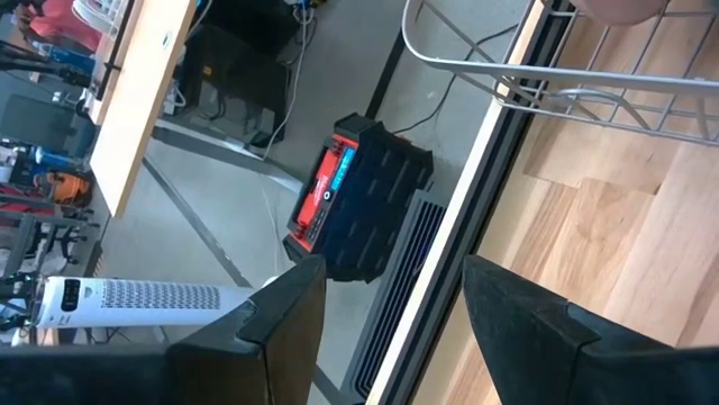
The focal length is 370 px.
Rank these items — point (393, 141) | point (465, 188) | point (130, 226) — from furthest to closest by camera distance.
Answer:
1. point (130, 226)
2. point (393, 141)
3. point (465, 188)

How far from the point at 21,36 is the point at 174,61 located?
144.6 cm

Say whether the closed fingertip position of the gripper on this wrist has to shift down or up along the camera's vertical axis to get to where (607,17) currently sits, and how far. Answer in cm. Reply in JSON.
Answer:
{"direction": "up", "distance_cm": 13.0}

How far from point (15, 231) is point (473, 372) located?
17.997 ft

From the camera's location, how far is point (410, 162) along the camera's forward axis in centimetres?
125.3

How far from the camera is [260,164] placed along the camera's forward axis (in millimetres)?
1925

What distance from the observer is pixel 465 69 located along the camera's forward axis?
0.615 feet

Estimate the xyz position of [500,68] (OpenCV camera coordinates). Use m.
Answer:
(0.063, -0.063, 0.166)

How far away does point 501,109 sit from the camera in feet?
0.986

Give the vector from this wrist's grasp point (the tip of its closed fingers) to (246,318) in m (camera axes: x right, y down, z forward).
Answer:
(-0.031, 0.002, -0.043)

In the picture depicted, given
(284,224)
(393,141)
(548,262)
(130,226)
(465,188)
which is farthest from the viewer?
(130,226)

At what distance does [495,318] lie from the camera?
0.085 metres

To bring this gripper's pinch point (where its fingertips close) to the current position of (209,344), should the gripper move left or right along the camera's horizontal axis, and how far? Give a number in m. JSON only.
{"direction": "left", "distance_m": 0.034}

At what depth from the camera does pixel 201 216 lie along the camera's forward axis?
2588 millimetres

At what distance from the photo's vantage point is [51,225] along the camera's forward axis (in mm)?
4268

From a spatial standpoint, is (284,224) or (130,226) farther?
(130,226)

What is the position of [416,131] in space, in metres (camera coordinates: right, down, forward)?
(0.215, -0.301, 1.464)

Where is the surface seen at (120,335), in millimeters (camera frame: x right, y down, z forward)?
(-2026, 1084, 3014)

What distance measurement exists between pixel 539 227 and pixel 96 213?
18.333 ft

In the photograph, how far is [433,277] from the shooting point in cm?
31.3

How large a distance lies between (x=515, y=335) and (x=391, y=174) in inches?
45.33

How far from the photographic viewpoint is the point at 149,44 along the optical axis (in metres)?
1.445

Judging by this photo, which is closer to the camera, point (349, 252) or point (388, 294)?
point (388, 294)

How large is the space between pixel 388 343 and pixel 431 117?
0.969 meters

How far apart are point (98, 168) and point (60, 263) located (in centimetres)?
374.8

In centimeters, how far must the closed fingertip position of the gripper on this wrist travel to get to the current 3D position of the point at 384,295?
64.8

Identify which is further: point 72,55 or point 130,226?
point 130,226
